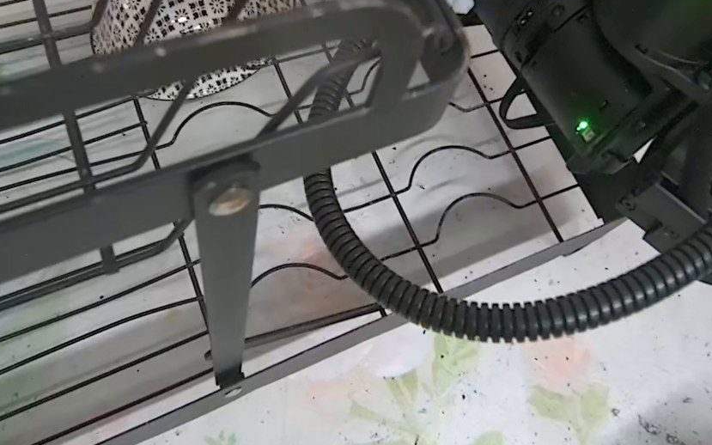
Operator: I'm checking: point (594, 332) further than 20 cm from the camera?
Robot: Yes
Operator: Straight-line distance, point (593, 128) to point (607, 30)? Tell me briefly.
Robot: Roughly 4 cm.
Operator: Estimate the distance between the camera and point (8, 374). Tell me briefly.
Robot: Close to 30 cm.
